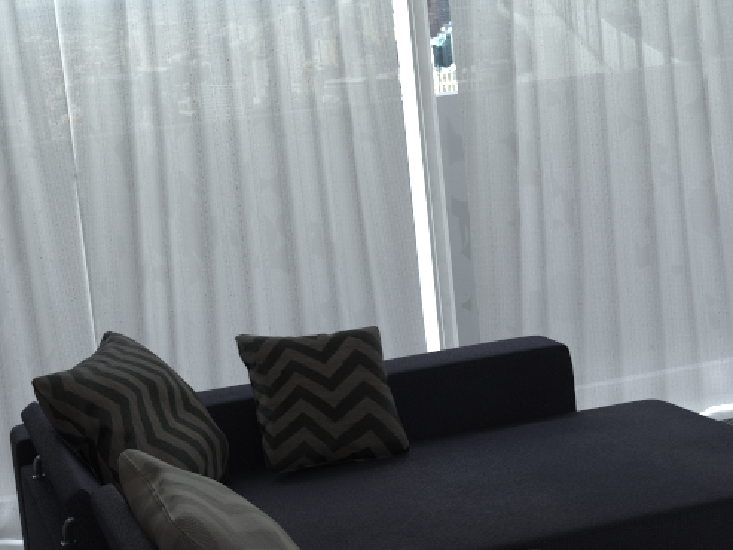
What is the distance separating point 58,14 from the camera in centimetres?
393

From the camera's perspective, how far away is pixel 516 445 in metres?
3.61

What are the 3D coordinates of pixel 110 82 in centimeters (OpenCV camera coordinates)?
(-80, -60, 402)

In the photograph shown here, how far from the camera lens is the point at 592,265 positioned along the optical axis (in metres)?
4.67

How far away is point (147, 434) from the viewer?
122 inches

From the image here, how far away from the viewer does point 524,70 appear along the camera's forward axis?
4.48m

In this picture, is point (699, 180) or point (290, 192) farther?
point (699, 180)

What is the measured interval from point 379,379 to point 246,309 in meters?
0.78

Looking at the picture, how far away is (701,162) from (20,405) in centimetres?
248

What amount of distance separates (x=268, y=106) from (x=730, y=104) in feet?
5.53

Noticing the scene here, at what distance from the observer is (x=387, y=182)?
4.39 meters

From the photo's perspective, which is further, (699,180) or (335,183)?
(699,180)

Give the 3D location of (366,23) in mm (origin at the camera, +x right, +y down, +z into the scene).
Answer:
(0, -829, 4308)

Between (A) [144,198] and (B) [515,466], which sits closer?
(B) [515,466]

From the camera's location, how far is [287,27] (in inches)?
167

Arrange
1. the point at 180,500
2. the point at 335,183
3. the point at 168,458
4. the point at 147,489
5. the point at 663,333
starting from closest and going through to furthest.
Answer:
the point at 180,500 < the point at 147,489 < the point at 168,458 < the point at 335,183 < the point at 663,333

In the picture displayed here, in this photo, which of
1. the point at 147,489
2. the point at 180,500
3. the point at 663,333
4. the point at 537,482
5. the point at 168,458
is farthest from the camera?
the point at 663,333

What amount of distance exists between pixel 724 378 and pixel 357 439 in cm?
189

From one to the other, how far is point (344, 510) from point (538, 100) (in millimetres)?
1868

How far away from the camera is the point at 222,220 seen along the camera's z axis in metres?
4.22

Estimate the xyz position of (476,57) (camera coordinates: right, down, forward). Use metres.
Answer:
(0.37, -0.73, 4.44)

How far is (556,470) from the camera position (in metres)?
3.37

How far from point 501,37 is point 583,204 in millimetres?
650
